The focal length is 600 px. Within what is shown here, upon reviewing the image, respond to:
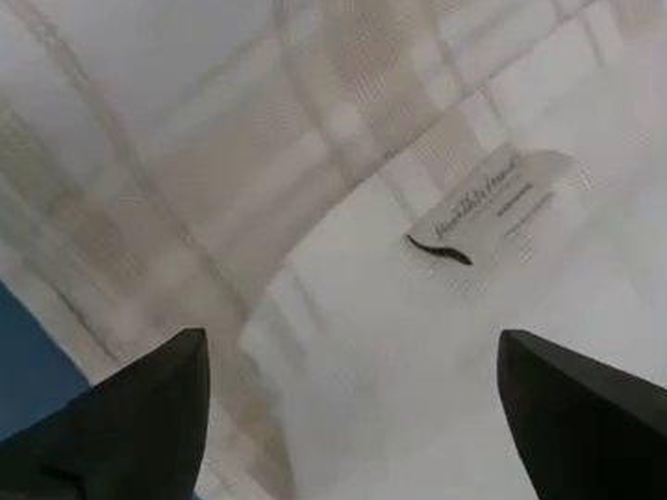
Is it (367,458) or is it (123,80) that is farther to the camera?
(367,458)

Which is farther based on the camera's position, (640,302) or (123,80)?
(640,302)

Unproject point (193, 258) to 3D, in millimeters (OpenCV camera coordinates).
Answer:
(-31, 2, 133)

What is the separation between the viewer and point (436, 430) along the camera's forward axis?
18.1 centimetres

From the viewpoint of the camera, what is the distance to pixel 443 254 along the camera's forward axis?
0.526 ft

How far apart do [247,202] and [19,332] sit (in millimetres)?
55

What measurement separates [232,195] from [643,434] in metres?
0.094

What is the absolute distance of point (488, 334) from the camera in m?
0.182

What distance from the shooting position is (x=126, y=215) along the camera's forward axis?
11.9 centimetres

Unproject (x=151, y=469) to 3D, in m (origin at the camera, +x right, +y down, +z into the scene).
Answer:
(-0.023, 0.028, 0.073)

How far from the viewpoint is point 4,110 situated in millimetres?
89

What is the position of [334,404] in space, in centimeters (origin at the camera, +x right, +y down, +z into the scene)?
(0.0, 4.0, 15.4)

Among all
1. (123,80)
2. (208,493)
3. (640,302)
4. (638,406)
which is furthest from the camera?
(640,302)

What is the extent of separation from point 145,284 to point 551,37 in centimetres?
13.0

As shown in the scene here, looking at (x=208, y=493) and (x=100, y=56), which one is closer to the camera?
(x=100, y=56)

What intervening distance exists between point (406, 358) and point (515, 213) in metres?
0.051

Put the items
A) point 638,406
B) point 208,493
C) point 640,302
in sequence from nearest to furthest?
1. point 638,406
2. point 208,493
3. point 640,302

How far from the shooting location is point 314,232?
5.65 inches

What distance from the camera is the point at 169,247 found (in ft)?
0.424

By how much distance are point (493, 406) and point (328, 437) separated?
6.2 centimetres

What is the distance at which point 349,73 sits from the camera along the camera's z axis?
145mm

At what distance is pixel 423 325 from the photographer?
0.161 m

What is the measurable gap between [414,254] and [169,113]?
0.238 feet
